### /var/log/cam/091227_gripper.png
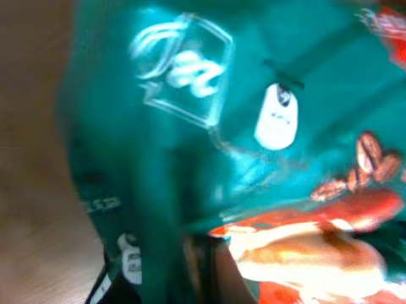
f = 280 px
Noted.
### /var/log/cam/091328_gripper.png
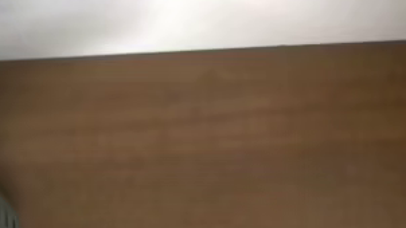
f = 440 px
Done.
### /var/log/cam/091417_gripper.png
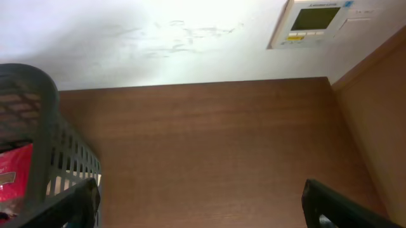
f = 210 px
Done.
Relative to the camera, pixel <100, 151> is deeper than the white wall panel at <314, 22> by 8.1 cm.
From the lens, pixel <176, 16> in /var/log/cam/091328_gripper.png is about 53.6 cm away.
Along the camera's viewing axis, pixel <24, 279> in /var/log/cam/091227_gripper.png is 17.6 cm out.
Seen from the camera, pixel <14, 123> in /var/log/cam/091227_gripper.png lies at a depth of 14.4 cm.
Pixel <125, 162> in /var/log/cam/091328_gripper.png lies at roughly 52.7 cm from the camera.
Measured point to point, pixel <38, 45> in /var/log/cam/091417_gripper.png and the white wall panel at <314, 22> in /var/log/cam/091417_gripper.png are 56.9 cm apart.
